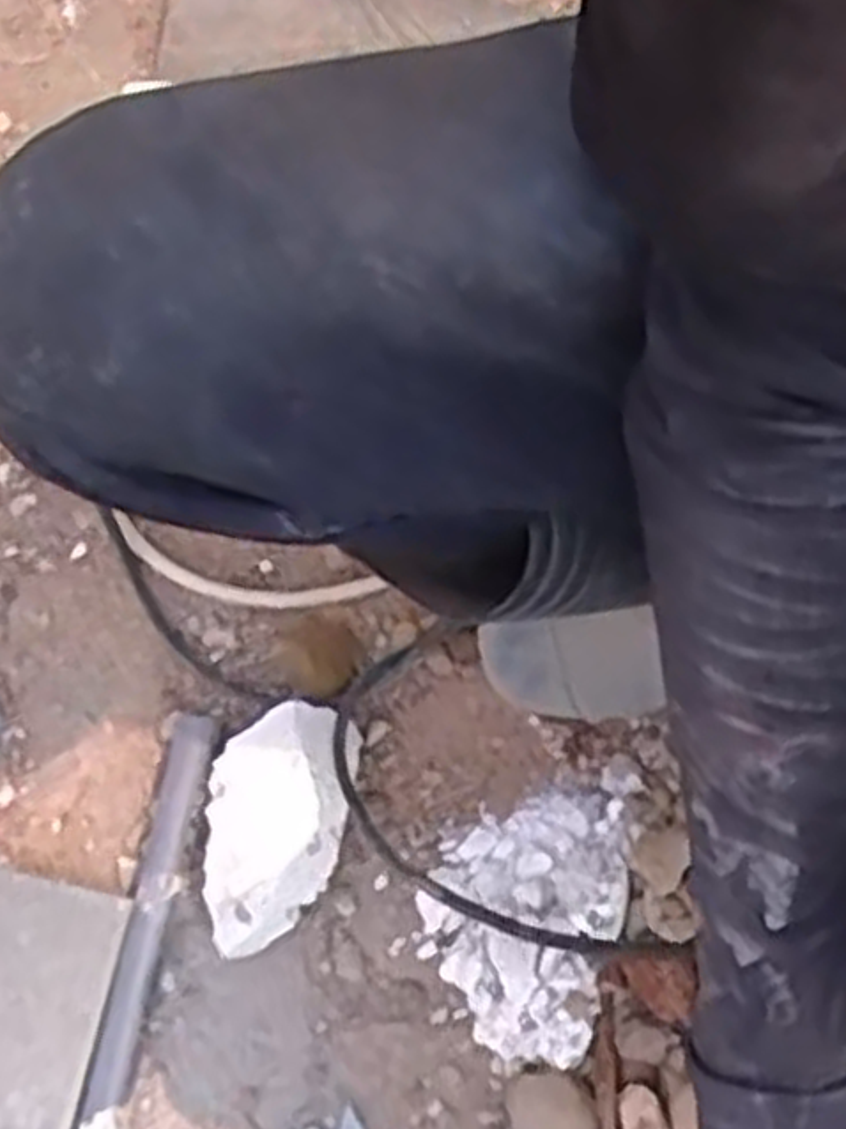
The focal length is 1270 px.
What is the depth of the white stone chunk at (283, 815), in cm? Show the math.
Edges: (275, 708), (275, 942)
Physical size ≈ 11.6 cm
Size in pixels = 942 − 708 = 234 px
Depth = focal length × physical size / size in pixels = 1270 × 11.6 / 234 = 63.0 cm
